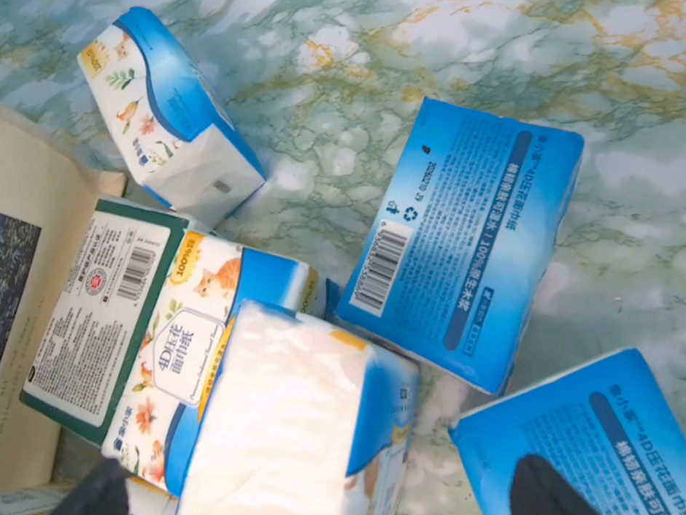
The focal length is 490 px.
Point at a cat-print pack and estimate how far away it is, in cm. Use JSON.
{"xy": [218, 274], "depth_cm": 28.8}
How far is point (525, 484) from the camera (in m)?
0.089
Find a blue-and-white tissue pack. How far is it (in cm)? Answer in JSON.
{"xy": [194, 164], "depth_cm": 32.2}
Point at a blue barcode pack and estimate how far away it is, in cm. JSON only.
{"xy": [442, 285], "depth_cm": 24.7}
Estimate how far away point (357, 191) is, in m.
0.352
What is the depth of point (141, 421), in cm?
27.5
